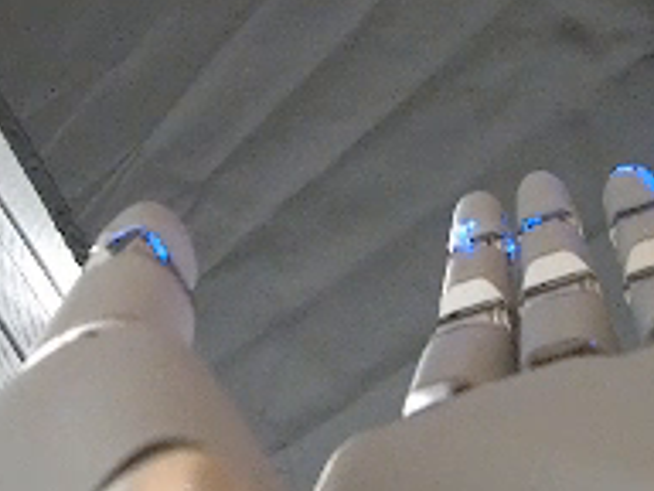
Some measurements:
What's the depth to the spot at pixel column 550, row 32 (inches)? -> Approx. 25.8 inches.
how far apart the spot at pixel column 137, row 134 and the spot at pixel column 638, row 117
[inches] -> Approx. 22.1 inches.
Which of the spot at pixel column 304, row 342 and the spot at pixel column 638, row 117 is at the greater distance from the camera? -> The spot at pixel column 304, row 342.
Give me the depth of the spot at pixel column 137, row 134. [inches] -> Approx. 35.4 inches.
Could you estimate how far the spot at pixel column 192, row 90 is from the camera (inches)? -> Approx. 33.5 inches.
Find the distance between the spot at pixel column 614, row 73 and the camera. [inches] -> Approx. 25.0 inches.
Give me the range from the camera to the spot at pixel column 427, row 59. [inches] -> Approx. 28.2 inches.
